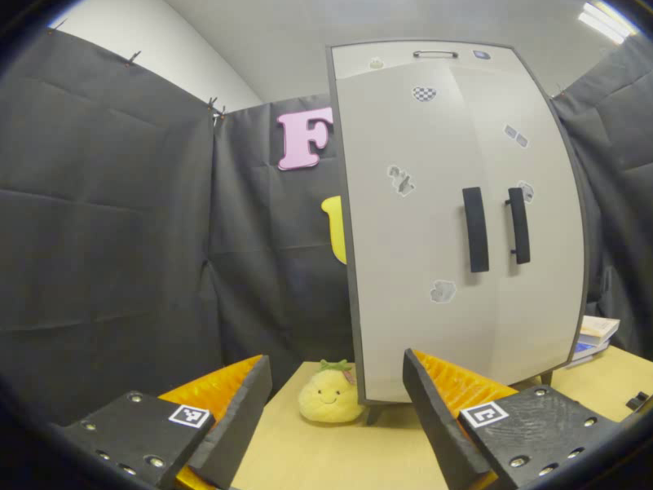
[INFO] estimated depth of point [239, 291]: 101.8 cm.
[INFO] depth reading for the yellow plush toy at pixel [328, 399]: 56.5 cm.
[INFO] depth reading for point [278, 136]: 110.1 cm.
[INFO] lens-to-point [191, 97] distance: 96.1 cm.
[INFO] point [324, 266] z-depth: 101.9 cm.
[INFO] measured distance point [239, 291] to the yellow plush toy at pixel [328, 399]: 62.4 cm.
